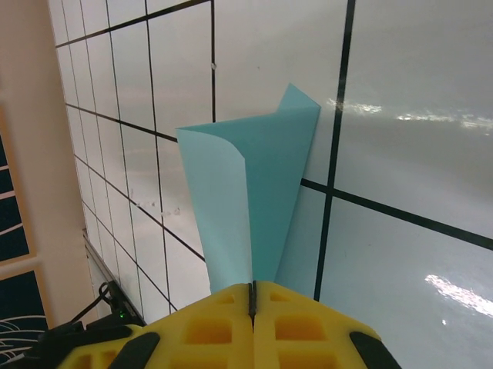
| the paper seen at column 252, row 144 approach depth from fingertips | 7.8 cm. |
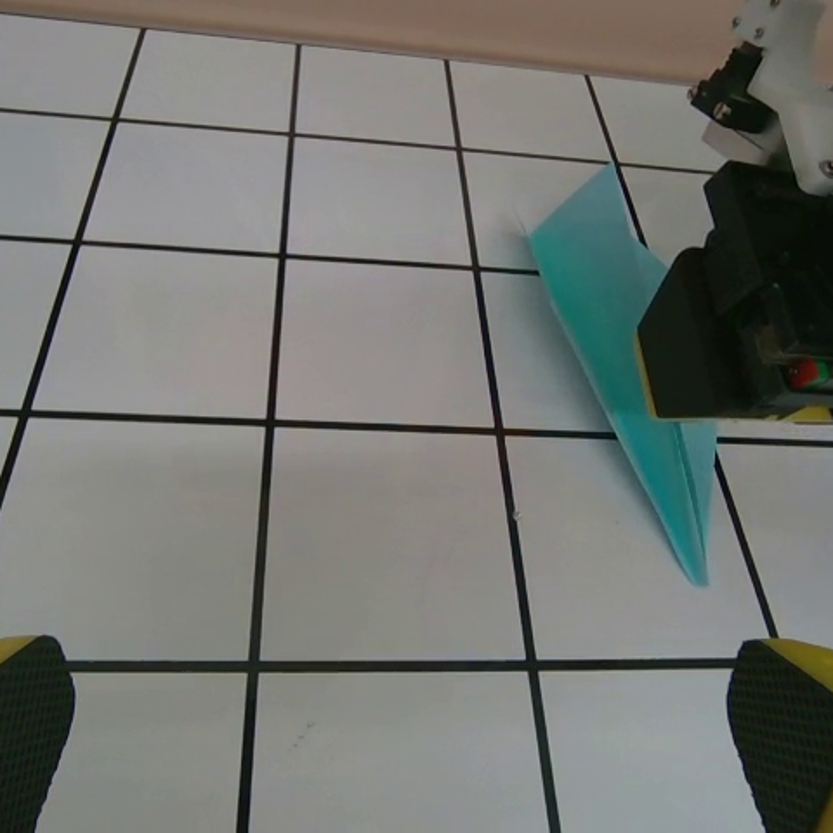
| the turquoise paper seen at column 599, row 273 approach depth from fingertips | 26.5 cm. |
